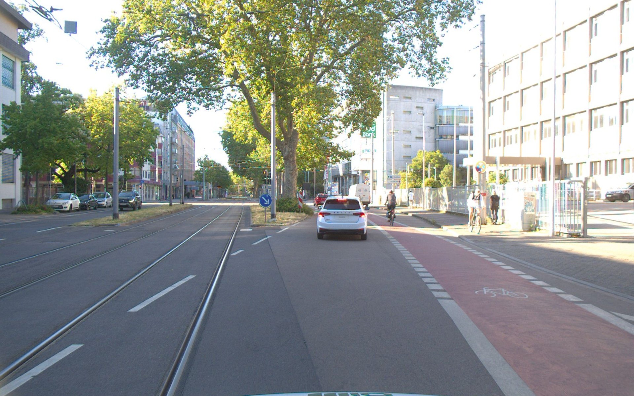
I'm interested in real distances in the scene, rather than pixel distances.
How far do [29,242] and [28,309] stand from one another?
10.9 m

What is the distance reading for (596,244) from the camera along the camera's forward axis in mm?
16487

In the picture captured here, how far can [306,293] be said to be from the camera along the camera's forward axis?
8.22m

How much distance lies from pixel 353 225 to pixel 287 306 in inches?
400

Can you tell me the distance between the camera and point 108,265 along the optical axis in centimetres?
1139

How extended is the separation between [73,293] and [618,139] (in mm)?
54968

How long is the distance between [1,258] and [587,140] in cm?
5716

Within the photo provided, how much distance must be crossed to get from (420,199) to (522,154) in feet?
75.2

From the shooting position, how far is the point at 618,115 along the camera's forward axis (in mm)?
51955

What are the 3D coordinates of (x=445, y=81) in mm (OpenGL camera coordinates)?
(8550, 7494, -36815)

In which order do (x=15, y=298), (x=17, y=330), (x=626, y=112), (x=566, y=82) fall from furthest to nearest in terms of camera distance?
(x=566, y=82), (x=626, y=112), (x=15, y=298), (x=17, y=330)

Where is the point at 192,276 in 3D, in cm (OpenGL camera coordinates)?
(-241, -145, -991)

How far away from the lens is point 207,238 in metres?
18.6

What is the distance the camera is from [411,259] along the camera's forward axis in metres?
13.0

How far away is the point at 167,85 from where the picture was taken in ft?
114

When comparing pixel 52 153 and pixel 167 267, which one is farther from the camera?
pixel 52 153

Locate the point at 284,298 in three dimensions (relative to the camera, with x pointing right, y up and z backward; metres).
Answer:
(-0.56, -1.46, -7.87)

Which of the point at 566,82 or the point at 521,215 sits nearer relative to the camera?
the point at 521,215

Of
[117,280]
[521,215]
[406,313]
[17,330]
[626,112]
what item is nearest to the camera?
[17,330]

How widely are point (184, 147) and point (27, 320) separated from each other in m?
57.0

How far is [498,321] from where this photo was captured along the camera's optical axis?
6558 mm

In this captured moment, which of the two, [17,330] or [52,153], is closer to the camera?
[17,330]

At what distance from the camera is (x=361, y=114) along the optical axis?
31727 millimetres
